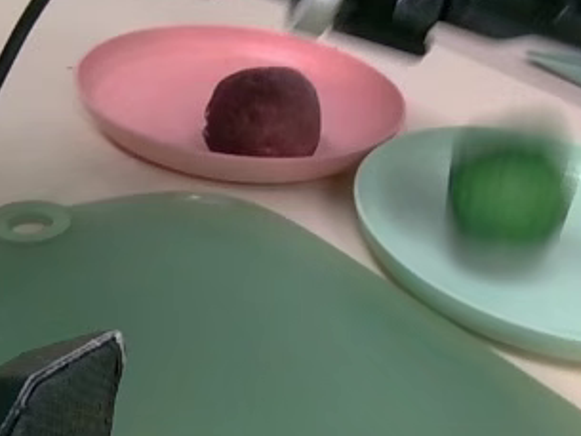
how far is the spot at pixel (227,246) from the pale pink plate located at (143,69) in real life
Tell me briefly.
I get 19.0 centimetres.
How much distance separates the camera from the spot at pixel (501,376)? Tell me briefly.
Close to 29.1 centimetres.
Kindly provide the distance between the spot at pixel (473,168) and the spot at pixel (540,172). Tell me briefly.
Roughly 3.1 centimetres in a straight line.
